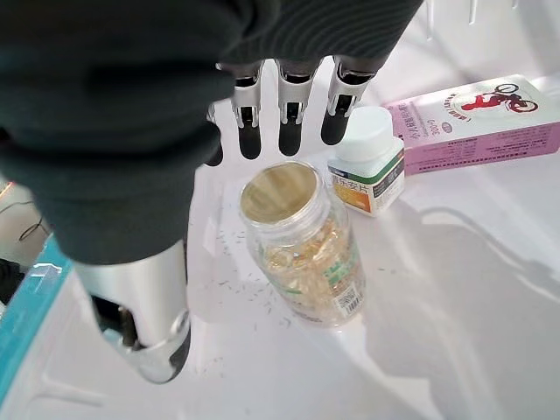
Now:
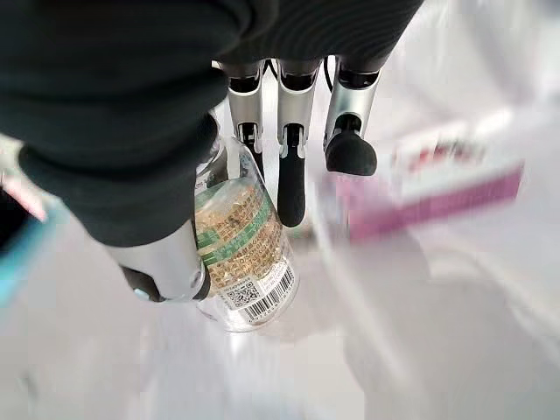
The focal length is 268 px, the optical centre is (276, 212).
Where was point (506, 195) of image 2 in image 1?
[548, 148]
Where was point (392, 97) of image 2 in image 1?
[460, 37]
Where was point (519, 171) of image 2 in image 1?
out of view
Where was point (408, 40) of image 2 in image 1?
out of view
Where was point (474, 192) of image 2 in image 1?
[519, 141]
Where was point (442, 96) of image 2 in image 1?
[512, 41]
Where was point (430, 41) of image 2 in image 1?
out of view
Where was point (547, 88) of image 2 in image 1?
out of view
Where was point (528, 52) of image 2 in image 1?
out of view
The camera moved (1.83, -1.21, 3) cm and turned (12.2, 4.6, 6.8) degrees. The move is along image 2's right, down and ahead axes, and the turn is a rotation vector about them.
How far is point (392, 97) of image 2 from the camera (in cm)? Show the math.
Match in image 1: (460, 37)
Lens distortion: small
With the camera's turn undone = (460, 37) rotated by (-12.2, -4.6, -6.8) degrees = (397, 99)
Shift in x = 397 - 392 = 5 px, too small to triangulate
Depth ≈ 19.7 cm
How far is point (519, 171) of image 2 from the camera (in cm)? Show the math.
Match in image 1: out of view, so can't triangulate
Depth ≈ 15.4 cm
